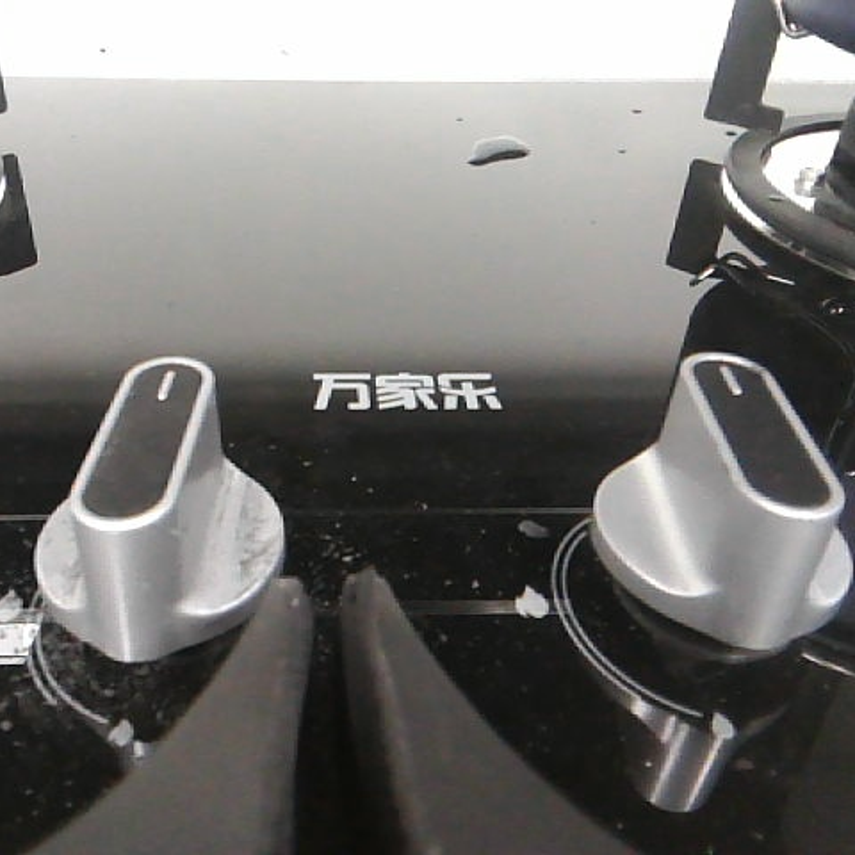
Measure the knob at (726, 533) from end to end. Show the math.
Physical span ≈ 3.8 cm
Opposite edges: (671, 617), (800, 424)
Span in the image = √((800 − 671)² + (617 − 424)²) = 232 px
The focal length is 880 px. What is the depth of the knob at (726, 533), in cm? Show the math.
Depth = focal length × physical span / span in the image = 880 × 3.8 / 232 = 14.4 cm
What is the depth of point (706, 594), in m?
0.141
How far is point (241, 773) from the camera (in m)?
0.070
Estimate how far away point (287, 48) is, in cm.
52.9
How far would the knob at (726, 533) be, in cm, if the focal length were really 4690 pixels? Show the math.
Depth = focal length × physical span / span in the image = 4690 × 3.8 / 232 = 76.8 cm
